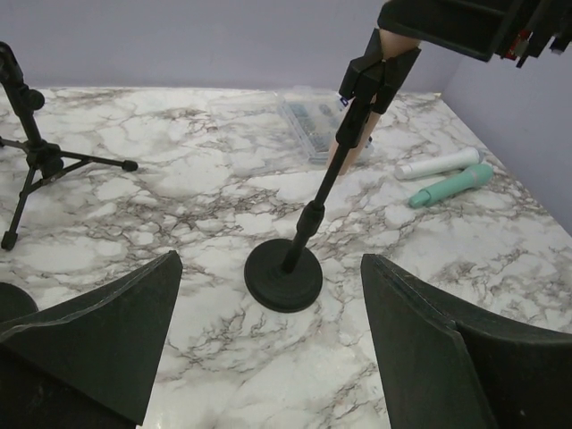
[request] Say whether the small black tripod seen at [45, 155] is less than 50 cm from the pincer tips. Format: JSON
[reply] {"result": true}
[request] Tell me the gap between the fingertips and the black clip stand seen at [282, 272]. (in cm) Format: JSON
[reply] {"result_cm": 32.5}
